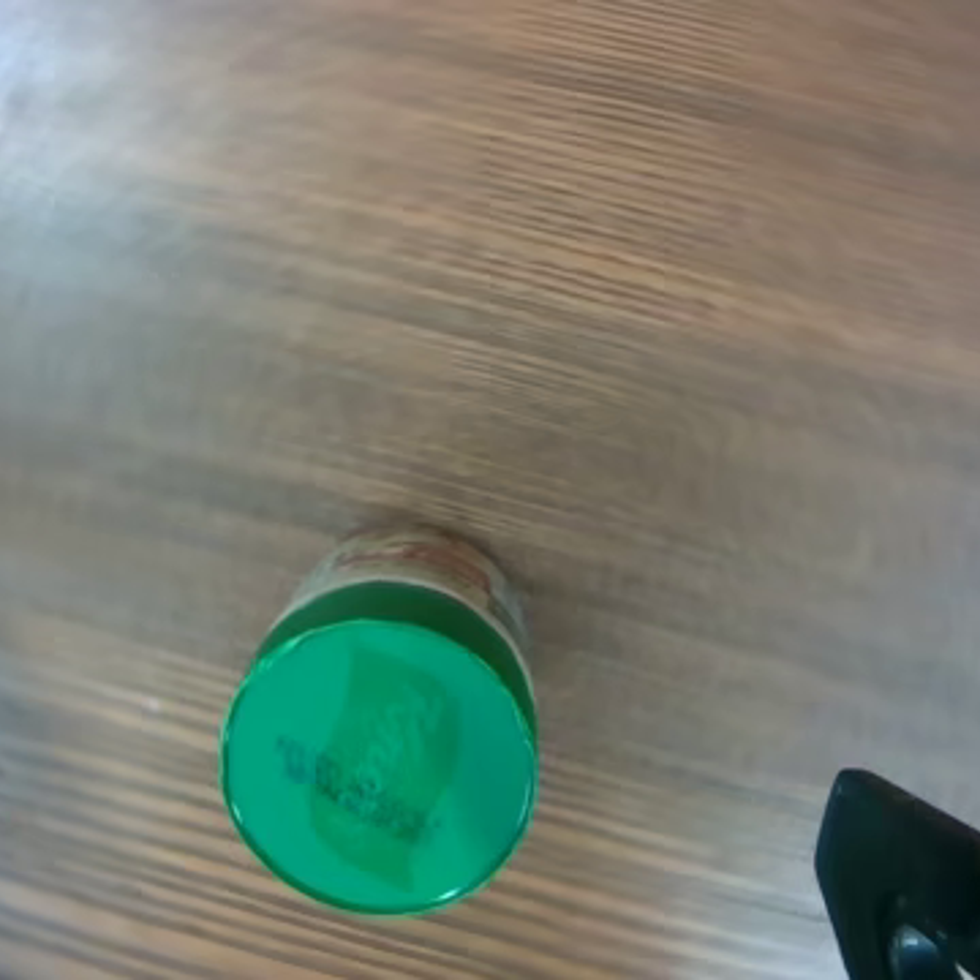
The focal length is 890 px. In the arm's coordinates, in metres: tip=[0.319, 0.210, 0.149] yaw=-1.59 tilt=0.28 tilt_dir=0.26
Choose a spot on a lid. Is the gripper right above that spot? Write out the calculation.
Lid: pixel (379, 758)
Spot straight below the gripper: (427, 599)
Gap right in the picture ≈ -0.007 m
Gap up in the picture ≈ -0.028 m
Picture right, in the arm's axes = (cos(yaw), sin(yaw)) = (cos(-1.59), sin(-1.59)) = (-0.019, -1.000)
Picture up, in the arm's axes = (-sin(yaw), cos(yaw)) = (1.000, -0.019)
Move = gap right × picture right + gap up × picture up = -0.007 × (-0.019, -1.000) + (-0.028) × (1.000, -0.019) = (-0.028, 0.008) m
New position = tip + move = (0.319, 0.210) + (-0.028, 0.008) = (0.291, 0.218) m
Length of the move = √((-0.028)² + 0.008²) = 0.029 m
Lined up (within 0.02 m)? 0.029 ≥ 0.02, so no
